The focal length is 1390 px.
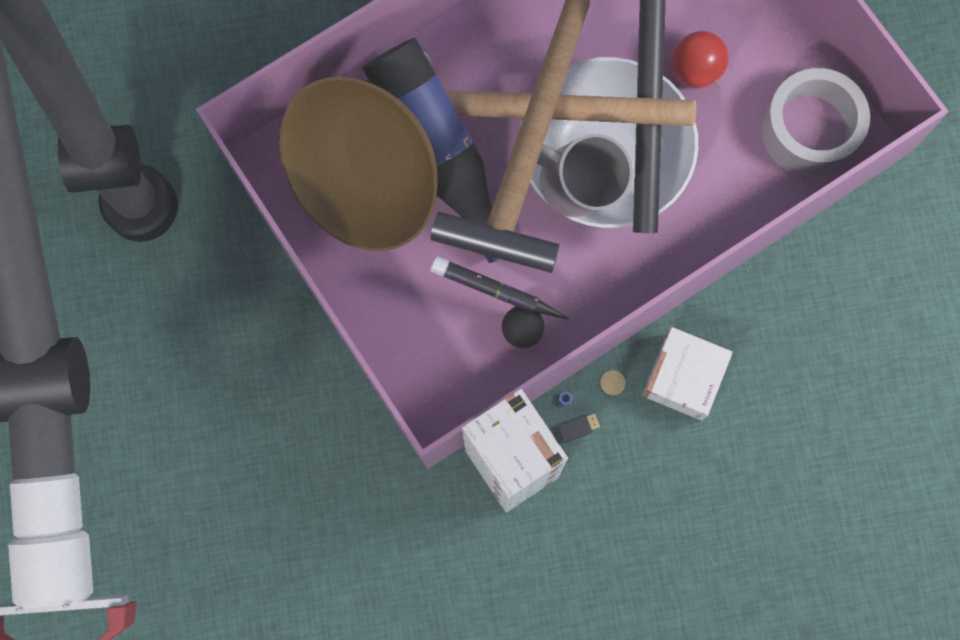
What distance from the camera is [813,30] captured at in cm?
147.3

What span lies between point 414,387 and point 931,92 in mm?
578

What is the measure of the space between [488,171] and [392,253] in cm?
13.2

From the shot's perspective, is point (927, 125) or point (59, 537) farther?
point (927, 125)

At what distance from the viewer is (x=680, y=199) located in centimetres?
143.6

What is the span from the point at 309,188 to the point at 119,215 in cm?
19.5

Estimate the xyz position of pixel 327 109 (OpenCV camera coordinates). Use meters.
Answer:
(-0.149, -0.206, 1.361)

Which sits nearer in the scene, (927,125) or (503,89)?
(927,125)

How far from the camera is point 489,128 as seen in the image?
145.3 centimetres

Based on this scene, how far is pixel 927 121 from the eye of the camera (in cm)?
132.8

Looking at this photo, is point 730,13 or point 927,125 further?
point 730,13

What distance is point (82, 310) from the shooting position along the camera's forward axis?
1420 millimetres

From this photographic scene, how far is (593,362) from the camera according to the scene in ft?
4.609

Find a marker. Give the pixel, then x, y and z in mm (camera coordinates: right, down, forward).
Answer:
(492, 287), at (12, -32, 1361)

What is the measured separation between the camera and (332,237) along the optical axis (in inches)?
56.32

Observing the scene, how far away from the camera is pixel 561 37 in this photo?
1350mm

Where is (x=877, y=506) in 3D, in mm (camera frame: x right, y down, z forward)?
(392, 184, 1373)

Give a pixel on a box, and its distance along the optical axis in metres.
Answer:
[687, 374], 1.361 metres

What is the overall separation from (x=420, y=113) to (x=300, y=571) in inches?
18.17
